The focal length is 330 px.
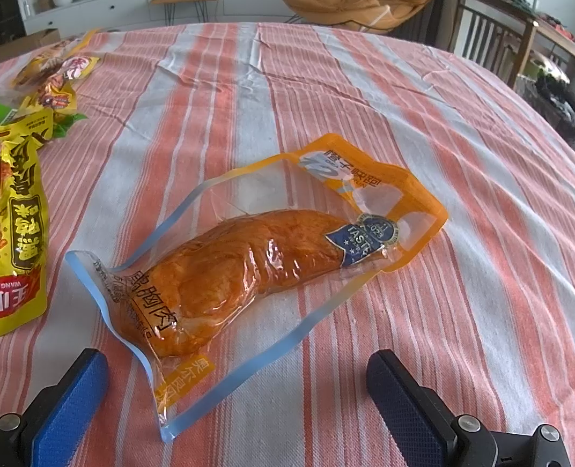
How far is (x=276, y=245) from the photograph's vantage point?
12.4 centimetres

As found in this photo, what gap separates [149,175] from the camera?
0.17m

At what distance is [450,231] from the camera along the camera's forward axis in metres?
0.16

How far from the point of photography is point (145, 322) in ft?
0.32

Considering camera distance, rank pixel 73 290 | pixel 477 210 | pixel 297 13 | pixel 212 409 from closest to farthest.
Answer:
pixel 212 409 → pixel 73 290 → pixel 477 210 → pixel 297 13

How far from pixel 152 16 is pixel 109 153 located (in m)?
2.60

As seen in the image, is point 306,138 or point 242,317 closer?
point 242,317

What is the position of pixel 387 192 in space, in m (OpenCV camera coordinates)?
(0.051, -0.021, 0.161)

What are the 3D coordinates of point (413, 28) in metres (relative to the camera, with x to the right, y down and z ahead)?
(0.936, -1.423, 1.878)

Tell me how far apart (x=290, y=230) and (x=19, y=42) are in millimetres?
2932

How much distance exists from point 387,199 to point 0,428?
175 mm

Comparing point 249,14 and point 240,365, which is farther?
point 249,14

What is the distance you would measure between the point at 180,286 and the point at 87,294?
48 millimetres

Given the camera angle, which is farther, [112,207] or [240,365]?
[112,207]

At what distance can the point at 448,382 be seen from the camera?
0.361 feet

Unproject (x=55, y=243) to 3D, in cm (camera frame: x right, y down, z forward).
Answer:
(-11.2, 0.3, 13.3)

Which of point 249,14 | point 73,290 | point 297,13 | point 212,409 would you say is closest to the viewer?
point 212,409

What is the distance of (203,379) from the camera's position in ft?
0.34

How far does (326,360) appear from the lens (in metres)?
0.11

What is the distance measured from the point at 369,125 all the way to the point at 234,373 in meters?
0.19

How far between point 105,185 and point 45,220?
0.136 feet

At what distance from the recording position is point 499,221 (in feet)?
0.59

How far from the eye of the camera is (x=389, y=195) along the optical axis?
16.0 centimetres
